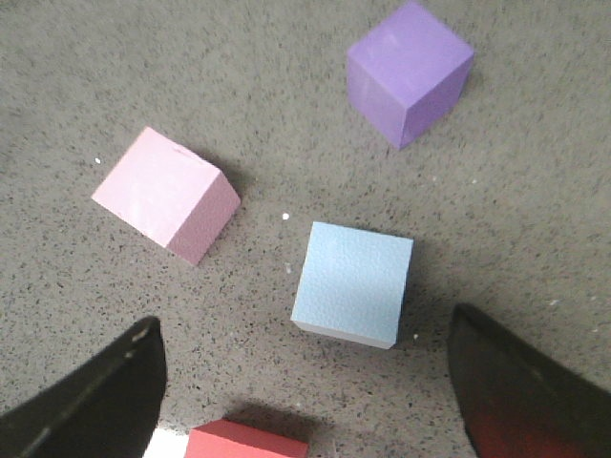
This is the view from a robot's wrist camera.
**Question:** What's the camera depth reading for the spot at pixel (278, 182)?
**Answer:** 35.7 centimetres, roughly.

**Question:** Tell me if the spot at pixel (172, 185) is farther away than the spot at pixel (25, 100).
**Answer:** no

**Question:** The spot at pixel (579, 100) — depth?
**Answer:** Around 35.5 centimetres.

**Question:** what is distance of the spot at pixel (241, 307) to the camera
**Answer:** The depth is 33.0 centimetres.

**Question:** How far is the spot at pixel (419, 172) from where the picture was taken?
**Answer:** The depth is 34.9 centimetres.

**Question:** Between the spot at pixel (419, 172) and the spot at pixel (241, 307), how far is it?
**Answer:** It's about 16.3 centimetres.

